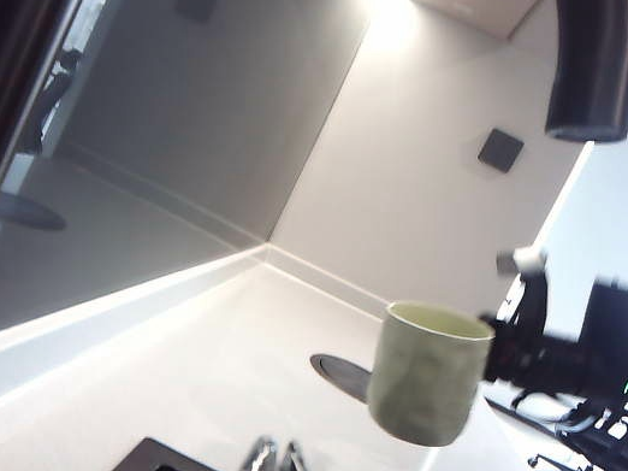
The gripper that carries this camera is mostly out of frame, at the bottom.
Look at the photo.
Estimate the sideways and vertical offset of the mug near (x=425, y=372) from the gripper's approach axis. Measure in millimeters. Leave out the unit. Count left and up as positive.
[-76, -203]
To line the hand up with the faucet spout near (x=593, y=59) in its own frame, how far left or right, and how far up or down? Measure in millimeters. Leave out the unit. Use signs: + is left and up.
[-82, 49]
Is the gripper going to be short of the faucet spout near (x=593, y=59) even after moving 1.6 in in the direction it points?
Yep
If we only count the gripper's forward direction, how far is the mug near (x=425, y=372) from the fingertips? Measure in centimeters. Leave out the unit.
24.5
